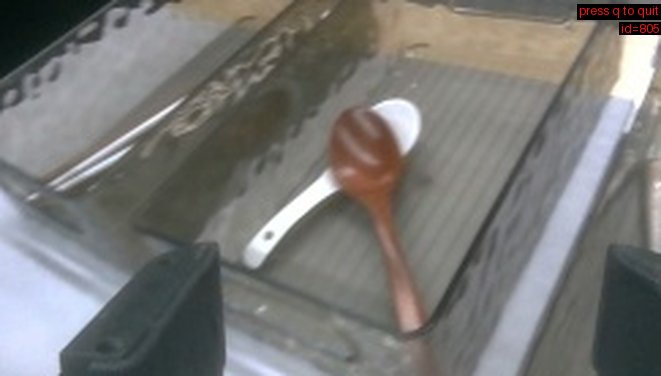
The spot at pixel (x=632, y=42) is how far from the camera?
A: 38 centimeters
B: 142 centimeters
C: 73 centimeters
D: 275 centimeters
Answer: A
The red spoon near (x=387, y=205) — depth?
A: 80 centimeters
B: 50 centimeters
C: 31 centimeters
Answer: C
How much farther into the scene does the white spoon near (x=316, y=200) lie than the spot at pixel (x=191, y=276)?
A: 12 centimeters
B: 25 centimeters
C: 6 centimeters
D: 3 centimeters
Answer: B
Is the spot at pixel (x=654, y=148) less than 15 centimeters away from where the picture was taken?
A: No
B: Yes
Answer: A
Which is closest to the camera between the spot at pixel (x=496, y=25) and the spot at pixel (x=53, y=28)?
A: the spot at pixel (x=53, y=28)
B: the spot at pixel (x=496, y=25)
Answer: B
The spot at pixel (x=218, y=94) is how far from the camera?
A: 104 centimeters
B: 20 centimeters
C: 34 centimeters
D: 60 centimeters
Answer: C
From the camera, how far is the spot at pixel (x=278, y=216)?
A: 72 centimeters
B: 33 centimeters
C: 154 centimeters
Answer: B
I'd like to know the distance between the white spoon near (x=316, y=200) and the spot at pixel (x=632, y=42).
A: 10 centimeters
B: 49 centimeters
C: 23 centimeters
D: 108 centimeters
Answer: C
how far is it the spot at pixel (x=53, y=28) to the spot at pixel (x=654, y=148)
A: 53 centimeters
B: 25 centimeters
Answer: A
